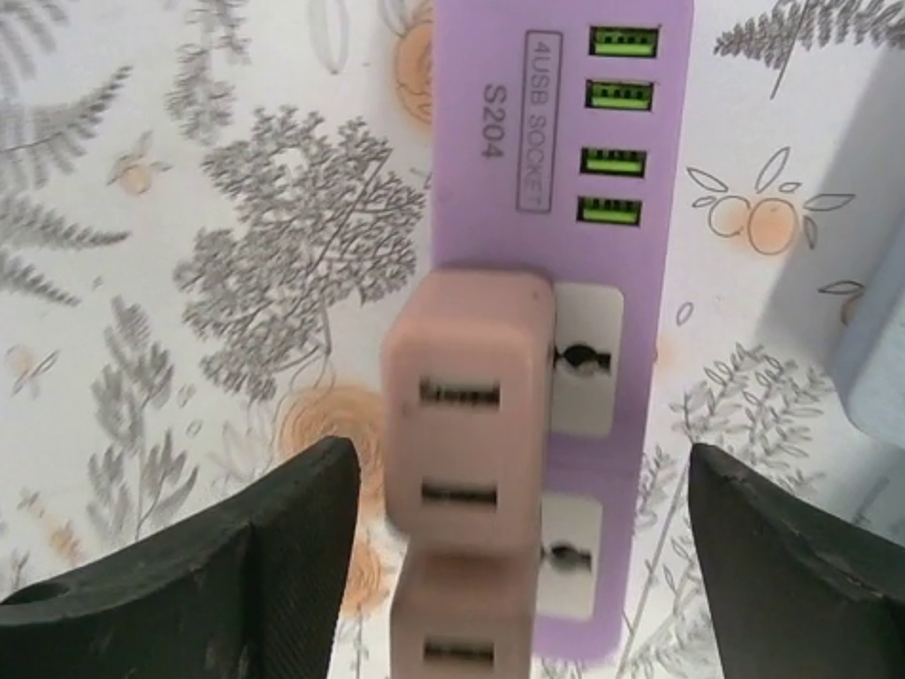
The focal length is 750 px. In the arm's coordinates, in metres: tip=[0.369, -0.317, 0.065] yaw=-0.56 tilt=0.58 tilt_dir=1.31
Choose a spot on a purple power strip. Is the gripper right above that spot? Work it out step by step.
Purple power strip: at (518, 14)
Going straight down, the gripper lands at: (519, 456)
Gap right in the picture ≈ -0.003 m
Gap up in the picture ≈ 0.083 m
Picture right, in the arm's axes = (cos(yaw), sin(yaw)) = (cos(-0.56), sin(-0.56)) = (0.847, -0.531)
Picture up, in the arm's axes = (-sin(yaw), cos(yaw)) = (0.531, 0.847)
Move = gap right × picture right + gap up × picture up = -0.003 × (0.847, -0.531) + 0.083 × (0.531, 0.847) = (0.042, 0.072) m
Target = tip + move = (0.369, -0.317) + (0.042, 0.072) = (0.411, -0.245) m
Length of the move = √(0.042² + 0.072²) = 0.083 m
Lined up (within 0.02 m)? 0.083 ≥ 0.02, so no
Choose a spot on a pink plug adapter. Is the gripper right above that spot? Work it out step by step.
Pink plug adapter: at (468, 350)
Going straight down, the gripper lands at: (519, 456)
Gap right in the picture ≈ -0.002 m
Gap up in the picture ≈ 0.031 m
Picture right, in the arm's axes = (cos(yaw), sin(yaw)) = (cos(-0.56), sin(-0.56)) = (0.847, -0.531)
Picture up, in the arm's axes = (-sin(yaw), cos(yaw)) = (0.531, 0.847)
Move = gap right × picture right + gap up × picture up = -0.002 × (0.847, -0.531) + 0.031 × (0.531, 0.847) = (0.015, 0.027) m
Target = tip + move = (0.369, -0.317) + (0.015, 0.027) = (0.384, -0.290) m
Length of the move = √(0.015² + 0.027²) = 0.031 m
Lined up (within 0.02 m)? 0.031 ≥ 0.02, so no
